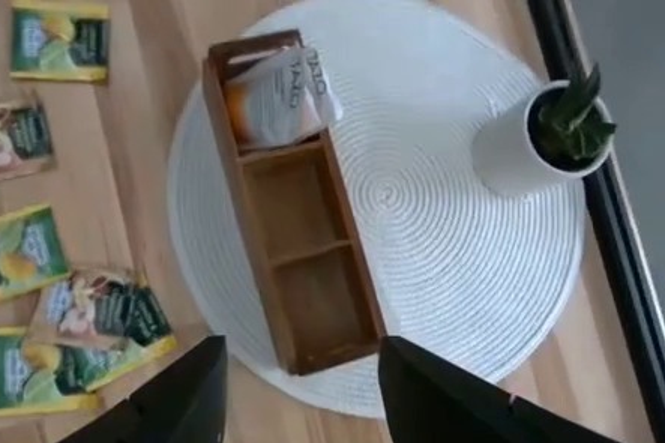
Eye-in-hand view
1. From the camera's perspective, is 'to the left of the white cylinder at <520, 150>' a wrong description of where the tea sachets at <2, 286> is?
No
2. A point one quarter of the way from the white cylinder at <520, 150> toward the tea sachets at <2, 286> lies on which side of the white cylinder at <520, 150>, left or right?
Left
